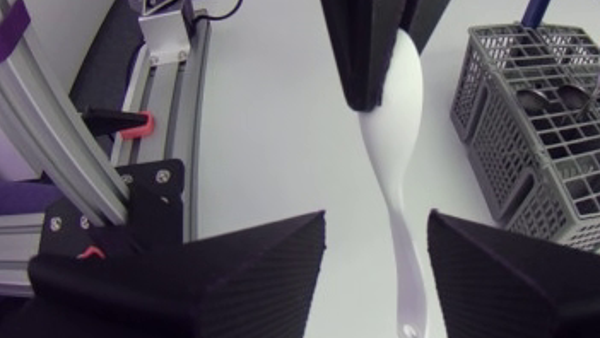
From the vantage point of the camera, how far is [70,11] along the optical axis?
166.3cm

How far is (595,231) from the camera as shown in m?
0.221

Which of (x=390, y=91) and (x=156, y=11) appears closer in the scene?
(x=390, y=91)

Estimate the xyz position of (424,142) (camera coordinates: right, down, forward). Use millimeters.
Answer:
(133, -27, 400)

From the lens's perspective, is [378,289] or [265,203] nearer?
[378,289]

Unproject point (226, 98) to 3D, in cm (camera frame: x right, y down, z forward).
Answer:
(-9.2, -8.4, 46.7)

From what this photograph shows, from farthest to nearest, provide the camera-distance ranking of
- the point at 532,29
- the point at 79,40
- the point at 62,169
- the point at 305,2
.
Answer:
the point at 79,40, the point at 305,2, the point at 532,29, the point at 62,169

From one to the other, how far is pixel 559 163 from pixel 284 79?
0.339 metres

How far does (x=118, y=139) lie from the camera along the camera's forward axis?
391mm

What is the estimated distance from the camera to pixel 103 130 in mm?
383

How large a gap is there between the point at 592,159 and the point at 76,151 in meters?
0.346

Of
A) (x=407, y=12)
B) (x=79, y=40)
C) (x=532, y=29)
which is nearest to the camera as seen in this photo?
(x=407, y=12)

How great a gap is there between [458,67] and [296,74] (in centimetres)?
21.3

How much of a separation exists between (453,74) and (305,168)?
0.234 meters

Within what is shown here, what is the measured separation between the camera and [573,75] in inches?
10.82

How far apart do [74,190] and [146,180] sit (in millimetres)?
117

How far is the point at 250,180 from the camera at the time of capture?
0.394 metres

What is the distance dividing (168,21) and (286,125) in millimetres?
194

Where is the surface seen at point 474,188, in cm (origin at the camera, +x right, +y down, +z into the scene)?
(17.2, 2.3, 36.0)

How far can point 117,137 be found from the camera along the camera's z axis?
395mm

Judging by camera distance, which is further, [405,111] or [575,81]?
[575,81]

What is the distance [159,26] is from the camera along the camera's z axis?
431 millimetres

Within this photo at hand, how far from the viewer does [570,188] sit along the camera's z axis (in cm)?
22.0
